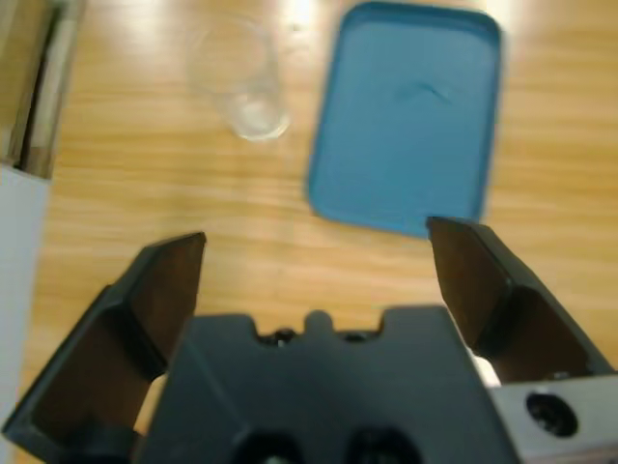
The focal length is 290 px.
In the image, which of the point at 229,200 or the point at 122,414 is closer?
the point at 122,414

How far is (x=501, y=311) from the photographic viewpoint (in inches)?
2.99

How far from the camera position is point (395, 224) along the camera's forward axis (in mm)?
284

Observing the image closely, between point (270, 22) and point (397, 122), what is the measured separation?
18.6cm

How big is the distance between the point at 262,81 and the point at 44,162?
0.481 m

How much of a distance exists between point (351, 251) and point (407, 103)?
163 millimetres

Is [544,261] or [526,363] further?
[544,261]

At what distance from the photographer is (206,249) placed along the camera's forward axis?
30.7 centimetres

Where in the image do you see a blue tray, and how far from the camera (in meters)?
(406, 116), 0.293 meters

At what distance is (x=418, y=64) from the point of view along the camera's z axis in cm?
29.7

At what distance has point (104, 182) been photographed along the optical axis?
329mm

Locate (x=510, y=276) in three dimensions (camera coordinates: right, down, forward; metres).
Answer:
(0.050, 0.007, 0.073)

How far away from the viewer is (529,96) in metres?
0.280

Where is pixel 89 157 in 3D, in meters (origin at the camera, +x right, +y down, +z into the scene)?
(-0.265, -0.110, 0.333)

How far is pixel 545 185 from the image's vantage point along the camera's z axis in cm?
27.0

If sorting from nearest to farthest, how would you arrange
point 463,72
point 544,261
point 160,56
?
point 544,261 → point 463,72 → point 160,56

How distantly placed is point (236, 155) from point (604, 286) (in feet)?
1.246

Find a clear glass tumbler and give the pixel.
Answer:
(238,82)

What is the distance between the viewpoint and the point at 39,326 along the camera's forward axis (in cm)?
32.4
